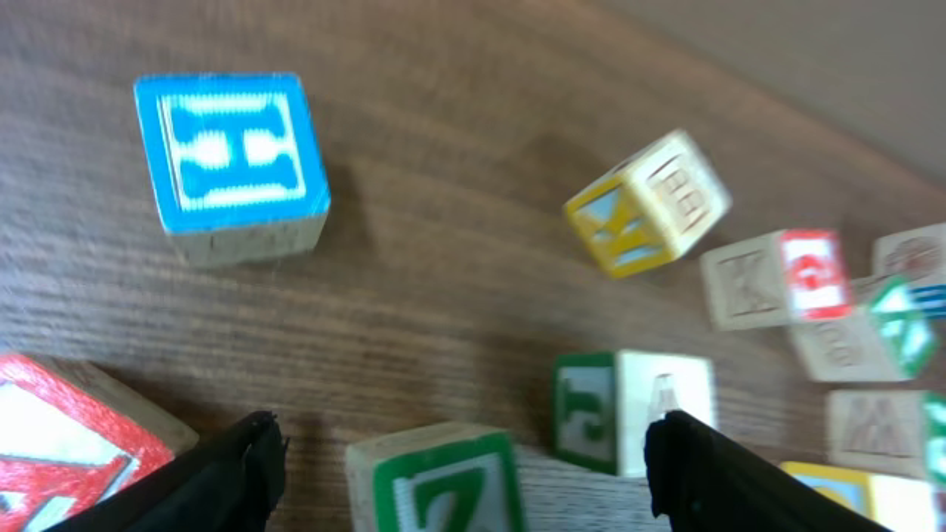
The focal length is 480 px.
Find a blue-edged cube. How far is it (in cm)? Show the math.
Position in the image: (228, 133)
Opposite edges: (216, 74), (256, 259)
Apparent size = √((256 - 216)² + (259 - 74)²) = 189 px
Physical size ≈ 4.0 cm
Depth = focal length · physical size / apparent size = 480 · 4.0 / 189 = 10.2 cm
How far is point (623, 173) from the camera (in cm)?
13.4
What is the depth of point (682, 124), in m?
0.196
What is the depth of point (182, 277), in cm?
11.1
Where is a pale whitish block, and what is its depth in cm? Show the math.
Position in the image: (773, 274)
Opposite edges: (769, 234), (782, 324)
Apparent size = √((782 - 769)² + (324 - 234)²) = 91 px
Physical size ≈ 3.0 cm
Depth = focal length · physical size / apparent size = 480 · 3.0 / 91 = 15.8 cm
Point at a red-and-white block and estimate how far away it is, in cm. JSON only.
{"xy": [86, 436], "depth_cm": 7.5}
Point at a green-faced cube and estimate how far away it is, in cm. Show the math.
Position in the image: (623, 386)
Opposite edges: (555, 413), (714, 413)
Apparent size = 714 - 555 = 159 px
Physical size ≈ 4.2 cm
Depth = focal length · physical size / apparent size = 480 · 4.2 / 159 = 12.7 cm
